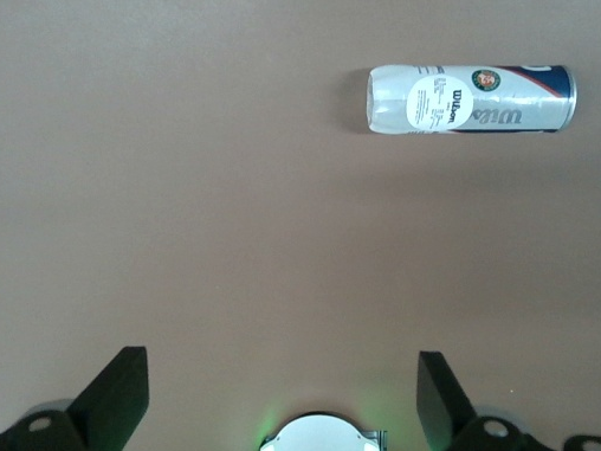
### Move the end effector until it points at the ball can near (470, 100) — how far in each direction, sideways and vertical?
17.4 cm to the right and 14.2 cm up to line up with the ball can near (470, 100).

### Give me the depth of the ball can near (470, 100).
That's 47.6 cm.

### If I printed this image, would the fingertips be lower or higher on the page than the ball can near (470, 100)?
In the image, the fingertips appear lower than the ball can near (470, 100).

